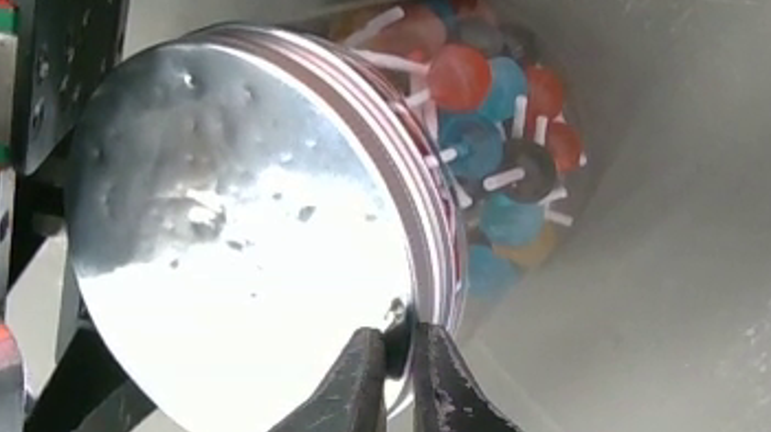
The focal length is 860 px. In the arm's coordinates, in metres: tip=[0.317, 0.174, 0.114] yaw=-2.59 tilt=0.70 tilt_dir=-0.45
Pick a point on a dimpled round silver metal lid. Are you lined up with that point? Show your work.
Dimpled round silver metal lid: at (238, 224)
Going straight down, the gripper lands at: (527, 231)
Gap right in the image ≈ -0.033 m
Gap up in the image ≈ 0.018 m
Image right, in the arm's axes = (cos(yaw), sin(yaw)) = (cos(-2.59), sin(-2.59)) = (-0.852, -0.524)
Image up, in the arm's axes = (-sin(yaw), cos(yaw)) = (0.524, -0.852)
Move = gap right × image right + gap up × image up = -0.033 × (-0.852, -0.524) + 0.018 × (0.524, -0.852) = (0.038, 0.002) m
New position = tip + move = (0.317, 0.174) + (0.038, 0.002) = (0.355, 0.176) m
Length of the move = √(0.038² + 0.002²) = 0.038 m
Lined up (within 0.02 m)? 0.038 ≥ 0.02, so no
